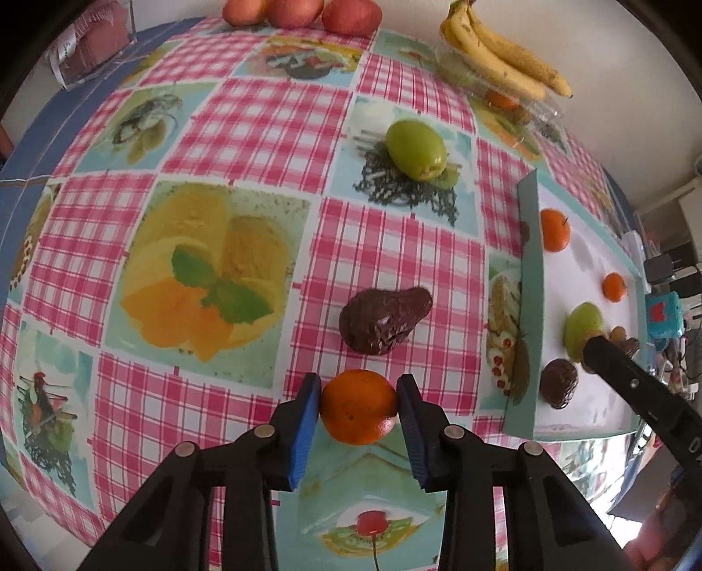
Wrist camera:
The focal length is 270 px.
### If you measured straight from the spot at (425,240) to the spot at (184,480) with a ruler, what would you get?
[a] 4.4 in
[b] 7.0 in
[c] 2.8 in
[b]

### Which is farther out, the spot at (184,480) or the spot at (294,148)?
[a] the spot at (294,148)
[b] the spot at (184,480)
[a]

### Which of the spot at (496,328) or the spot at (206,439) is the shorter distance from the camera?
[a] the spot at (206,439)
[b] the spot at (496,328)
[a]

### Which one's further back, the spot at (159,331) or the spot at (425,240)?
[a] the spot at (159,331)
[b] the spot at (425,240)
[b]

### If I drew a straight line from the spot at (159,331) to the spot at (206,439), how long would it be?
[a] 2.6 in
[b] 1.4 in
[a]

### What's the depth to the spot at (541,178)?
[a] 11.9 in
[b] 3.0 in
[c] 7.6 in
[d] 4.8 in
[c]

### How far does the spot at (541,178) sit from the spot at (496,328)?
[a] 6.3 in
[b] 1.4 in
[c] 3.0 in
[a]

